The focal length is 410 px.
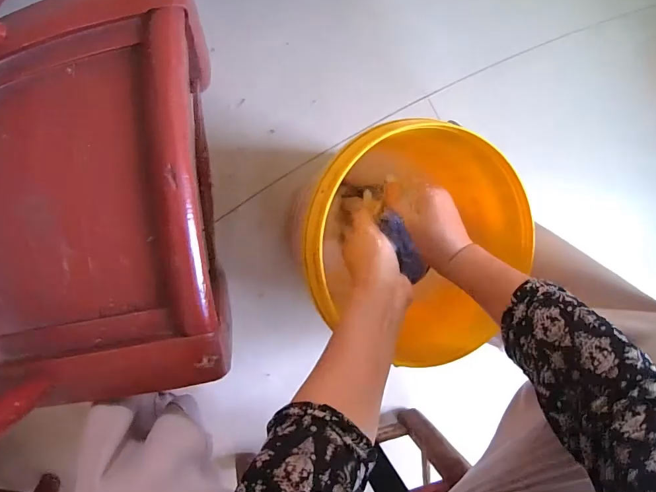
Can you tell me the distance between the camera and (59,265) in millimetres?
302

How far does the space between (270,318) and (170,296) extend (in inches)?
13.67

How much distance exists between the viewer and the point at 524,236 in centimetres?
45.0

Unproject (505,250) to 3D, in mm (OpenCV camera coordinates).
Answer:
(230, 2, 494)

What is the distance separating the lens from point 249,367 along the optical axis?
0.649 metres

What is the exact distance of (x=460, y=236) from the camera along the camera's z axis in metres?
0.414

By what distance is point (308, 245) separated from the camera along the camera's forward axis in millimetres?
399

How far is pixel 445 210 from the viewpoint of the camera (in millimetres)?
405

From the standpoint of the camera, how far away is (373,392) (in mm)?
330

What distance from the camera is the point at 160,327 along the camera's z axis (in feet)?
1.046

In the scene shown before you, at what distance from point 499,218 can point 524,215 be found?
0.049 metres

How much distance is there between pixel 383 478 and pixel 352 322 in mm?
172

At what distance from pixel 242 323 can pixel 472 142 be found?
0.446 m

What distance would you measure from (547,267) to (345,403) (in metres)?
0.288

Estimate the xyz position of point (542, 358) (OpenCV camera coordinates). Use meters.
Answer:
(0.182, 0.091, 0.301)

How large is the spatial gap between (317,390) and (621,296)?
0.337 meters

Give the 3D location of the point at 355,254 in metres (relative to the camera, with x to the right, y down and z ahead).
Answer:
(0.027, 0.009, 0.403)

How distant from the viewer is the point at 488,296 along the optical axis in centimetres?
36.5
